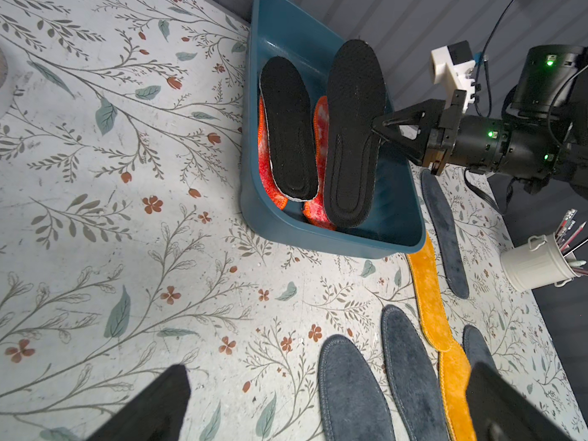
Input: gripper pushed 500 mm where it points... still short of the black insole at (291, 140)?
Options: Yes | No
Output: No
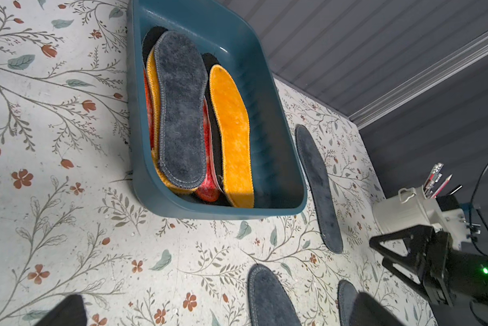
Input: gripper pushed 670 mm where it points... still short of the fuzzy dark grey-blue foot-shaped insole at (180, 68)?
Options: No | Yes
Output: No
